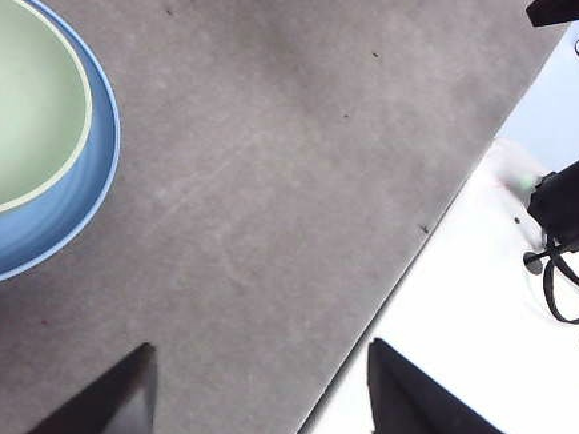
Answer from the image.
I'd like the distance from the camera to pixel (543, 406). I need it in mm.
448

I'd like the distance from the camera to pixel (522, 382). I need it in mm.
447

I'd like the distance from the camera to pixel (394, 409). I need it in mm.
101

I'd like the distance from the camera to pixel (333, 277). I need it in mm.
410

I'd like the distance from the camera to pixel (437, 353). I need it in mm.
423

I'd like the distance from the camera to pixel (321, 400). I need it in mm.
372

